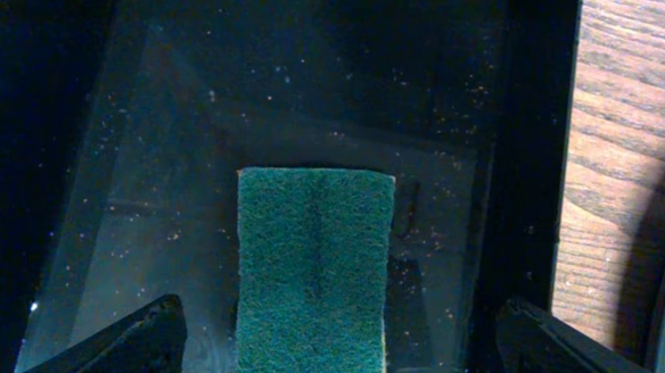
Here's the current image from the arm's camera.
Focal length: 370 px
Q1. At what distance from the camera does the point at (83,32) appear?
A) 240mm
B) 147mm
A1. B

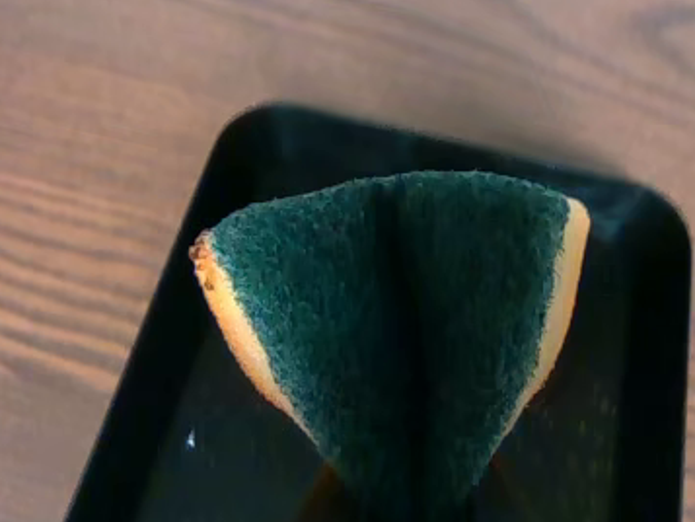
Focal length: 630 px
Q2. At what distance from the camera does the point at (187,106) appear?
A) 186mm
B) 301mm
C) 486mm
A2. B

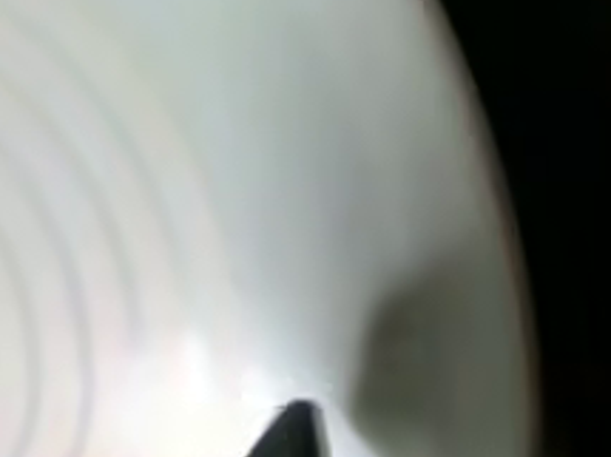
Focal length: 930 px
Q3. At what distance from the camera does the point at (396,288) appear?
A) 155mm
B) 99mm
A3. B

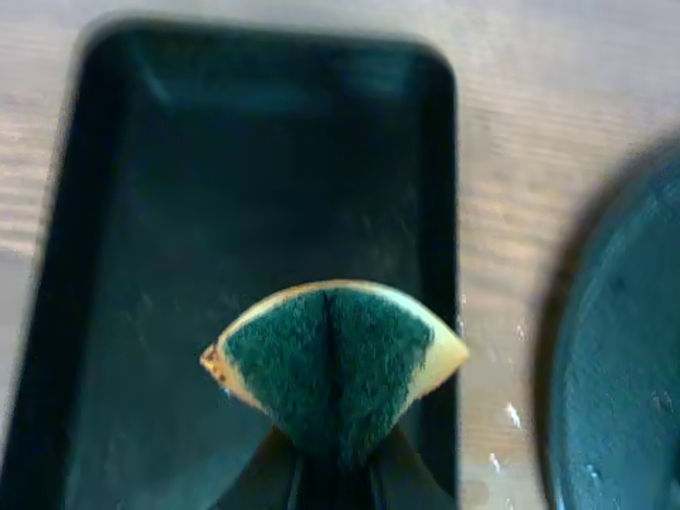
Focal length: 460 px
Q4. At what distance from the camera does the point at (507,318) appear?
A) 249mm
B) 146mm
C) 424mm
A4. A

